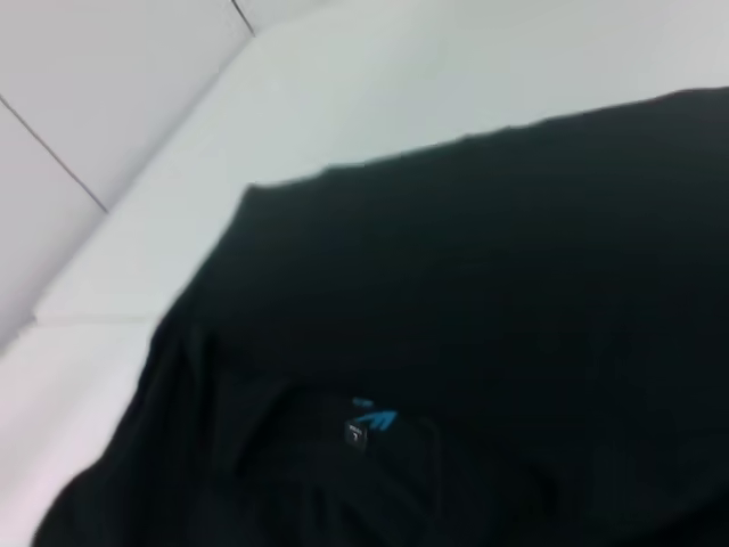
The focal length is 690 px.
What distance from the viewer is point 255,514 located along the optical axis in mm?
419

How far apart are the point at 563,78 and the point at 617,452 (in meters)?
0.36

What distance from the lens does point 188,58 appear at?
40.80 inches

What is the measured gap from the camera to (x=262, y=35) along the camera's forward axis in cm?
111.4

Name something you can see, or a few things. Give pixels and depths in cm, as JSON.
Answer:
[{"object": "shirt", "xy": [478, 343], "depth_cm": 42.1}]

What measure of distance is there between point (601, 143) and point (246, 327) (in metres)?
0.30

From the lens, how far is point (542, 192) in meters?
0.49

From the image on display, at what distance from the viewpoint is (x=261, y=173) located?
30.14 inches

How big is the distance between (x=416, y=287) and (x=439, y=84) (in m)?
0.29

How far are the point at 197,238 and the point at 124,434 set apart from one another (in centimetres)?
26.2

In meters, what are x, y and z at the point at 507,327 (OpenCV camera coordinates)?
(0.083, 0.031, 0.418)

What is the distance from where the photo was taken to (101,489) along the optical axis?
491 millimetres

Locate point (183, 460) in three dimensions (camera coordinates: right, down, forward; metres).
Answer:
(-0.129, 0.128, 0.480)

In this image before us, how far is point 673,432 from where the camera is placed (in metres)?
0.32

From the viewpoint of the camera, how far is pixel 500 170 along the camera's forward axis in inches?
21.02

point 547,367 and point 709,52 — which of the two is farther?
point 709,52

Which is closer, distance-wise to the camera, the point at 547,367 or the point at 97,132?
the point at 547,367

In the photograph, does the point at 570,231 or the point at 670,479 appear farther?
the point at 570,231
